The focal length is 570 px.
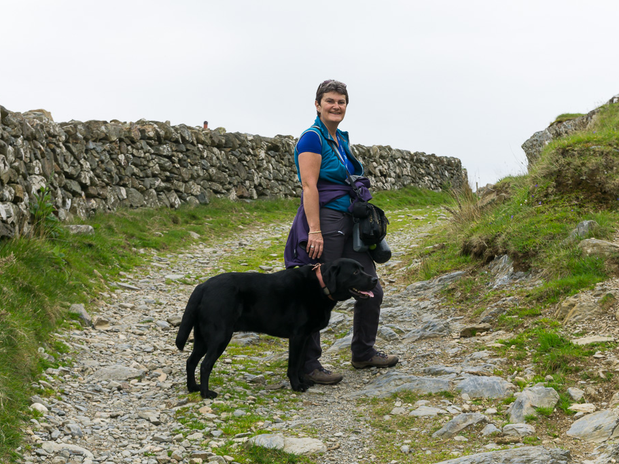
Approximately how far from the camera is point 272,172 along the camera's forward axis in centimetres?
1602

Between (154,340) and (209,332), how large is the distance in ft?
6.20

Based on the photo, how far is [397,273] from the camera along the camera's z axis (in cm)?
855

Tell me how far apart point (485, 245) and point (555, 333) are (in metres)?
2.72

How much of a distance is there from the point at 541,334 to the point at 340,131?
2414mm

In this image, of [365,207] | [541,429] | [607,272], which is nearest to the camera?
[541,429]

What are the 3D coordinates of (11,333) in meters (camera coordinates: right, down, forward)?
(-2.42, 0.82, 4.62)

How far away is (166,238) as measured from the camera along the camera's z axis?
1071cm

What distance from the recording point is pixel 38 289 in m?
5.98

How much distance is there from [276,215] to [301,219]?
10058 millimetres

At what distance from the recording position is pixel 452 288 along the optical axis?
272 inches

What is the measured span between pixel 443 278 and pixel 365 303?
2848 mm

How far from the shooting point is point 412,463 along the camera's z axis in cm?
331

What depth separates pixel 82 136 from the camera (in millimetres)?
11170

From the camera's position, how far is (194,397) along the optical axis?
439 centimetres

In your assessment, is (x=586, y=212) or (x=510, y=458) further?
(x=586, y=212)

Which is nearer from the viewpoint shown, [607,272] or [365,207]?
[365,207]

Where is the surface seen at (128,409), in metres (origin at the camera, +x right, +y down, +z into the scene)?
(-1.37, 1.34, 4.29)

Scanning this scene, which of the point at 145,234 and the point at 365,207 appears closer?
the point at 365,207

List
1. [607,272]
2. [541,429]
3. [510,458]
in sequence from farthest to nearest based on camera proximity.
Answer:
[607,272], [541,429], [510,458]

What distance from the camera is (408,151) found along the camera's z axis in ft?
73.1

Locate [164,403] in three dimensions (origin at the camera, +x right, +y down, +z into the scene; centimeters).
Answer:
(-112, 133, 439)

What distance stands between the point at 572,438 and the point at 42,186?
25.9 ft
